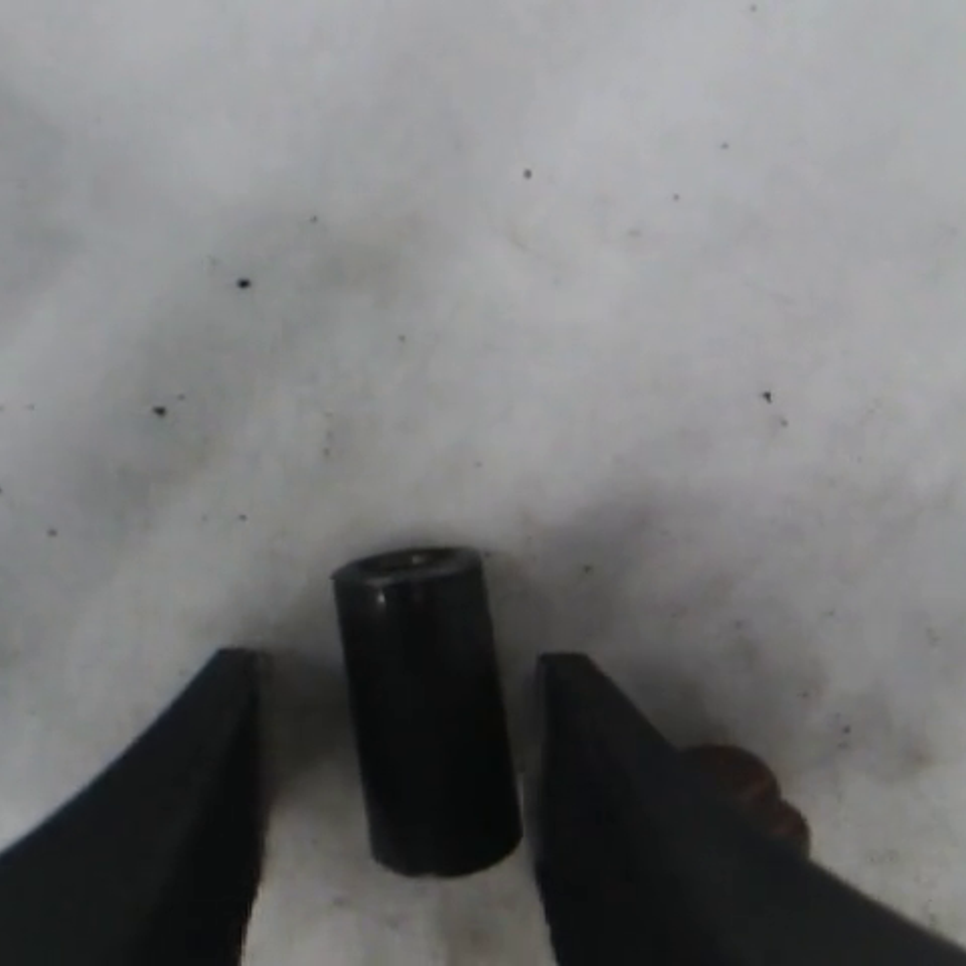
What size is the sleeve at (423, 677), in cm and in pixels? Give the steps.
Physical size ≈ 3.8 cm
Opposite edges: (404, 549), (453, 876)
Apparent size = √((453 − 404)² + (876 − 549)²) = 331 px
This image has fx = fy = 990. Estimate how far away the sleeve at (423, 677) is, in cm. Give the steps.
Depth = focal length × physical size / apparent size = 990 × 3.8 / 331 = 11.4 cm
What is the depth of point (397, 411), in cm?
12.7
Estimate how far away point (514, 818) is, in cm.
12.0
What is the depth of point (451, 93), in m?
0.13
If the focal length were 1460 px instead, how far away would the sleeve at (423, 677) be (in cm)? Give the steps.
Depth = focal length × physical size / apparent size = 1460 × 3.8 / 331 = 16.8 cm
